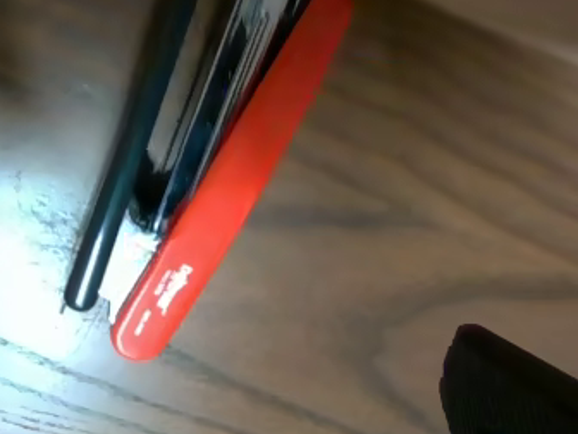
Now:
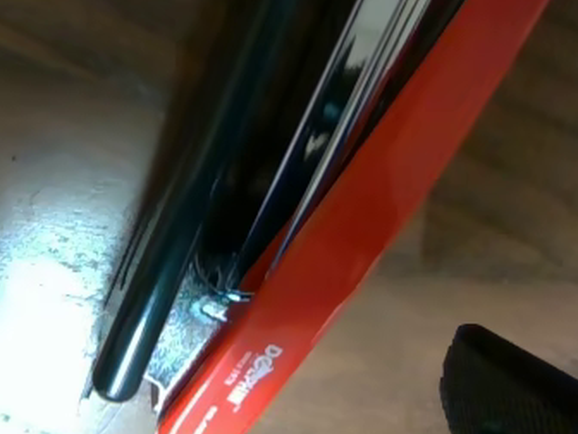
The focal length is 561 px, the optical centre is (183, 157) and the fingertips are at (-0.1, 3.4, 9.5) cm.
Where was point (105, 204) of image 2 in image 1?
[72, 179]
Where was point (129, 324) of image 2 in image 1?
[87, 254]
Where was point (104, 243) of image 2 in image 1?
[71, 206]
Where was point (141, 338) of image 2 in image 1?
[96, 263]
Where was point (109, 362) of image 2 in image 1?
[74, 283]
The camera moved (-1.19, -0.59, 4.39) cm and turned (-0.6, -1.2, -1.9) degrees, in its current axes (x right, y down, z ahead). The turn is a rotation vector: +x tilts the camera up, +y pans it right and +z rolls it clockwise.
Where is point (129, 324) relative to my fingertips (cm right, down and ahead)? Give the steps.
In image 1: (87, 254)
Lens distortion: small
Without the rotation = (87, 254) rotated by (0.6, 1.2, 1.9) degrees = (96, 245)
Parallax in y = 245 - 324 = -79 px
Pixels from centre = 245 - 157 = 88 px
Depth = (focal length * move down - pixels from centre * move ahead) / parallax = (561 * (-0.59) - 88 * 4.39) / (-79) = (-330.99 - 386.32) / (-79) = -717.31 / (-79) = 9.1 cm
Right of the camera = (x - centre x) * depth / focal length = (129 - 183) * 9.1 / 561 = -0.9 cm
Down from the camera = (y - centre y) * depth / focal length = (324 - 157) * 9.1 / 561 = 2.7 cm
From the fingertips = (right, down, depth) - fingertips = (-0.9, 2.7, 9.1) - (-0.1, 3.4, 9.5) = (-0.8, -0.7, -0.4) cm
Between the fingers? yes
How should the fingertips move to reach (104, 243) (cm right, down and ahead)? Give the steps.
In image 1: (71, 206)
Lens distortion: small
Without the rotation = (71, 206) rotated by (0.6, 1.2, 1.9) degrees = (82, 196)
Parallax in y = 196 - 243 = -47 px
Pixels from centre = 196 - 157 = 39 px
Depth = (focal length * move down - pixels from centre * move ahead) / parallax = (561 * (-0.59) - 39 * 4.39) / (-47) = (-330.99 - 171.21) / (-47) = -502.2 / (-47) = 10.7 cm
Right of the camera = (x - centre x) * depth / focal length = (104 - 183) * 10.7 / 561 = -1.5 cm
Down from the camera = (y - centre y) * depth / focal length = (243 - 157) * 10.7 / 561 = 1.6 cm
From the fingertips = (right, down, depth) - fingertips = (-1.5, 1.6, 10.7) - (-0.1, 3.4, 9.5) = (-1.4, -1.8, 1.2) cm
Between the fingers? no
